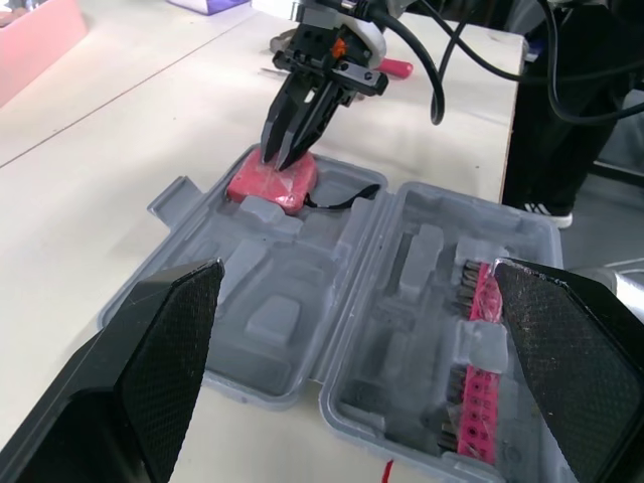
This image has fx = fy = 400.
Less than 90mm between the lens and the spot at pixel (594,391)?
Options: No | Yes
Yes

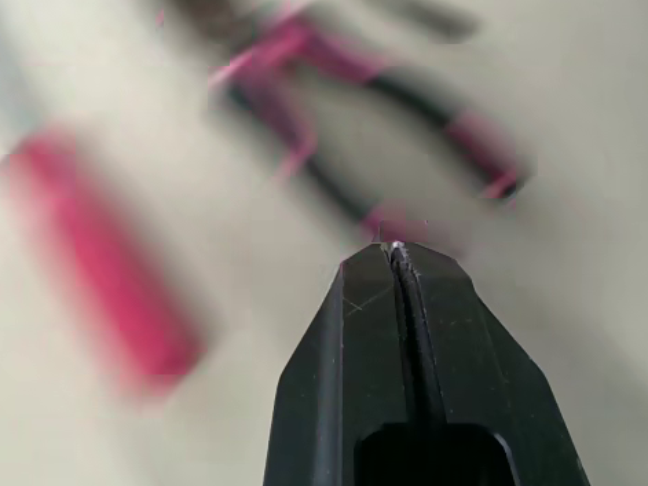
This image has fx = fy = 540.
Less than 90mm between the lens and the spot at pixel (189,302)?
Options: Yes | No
No

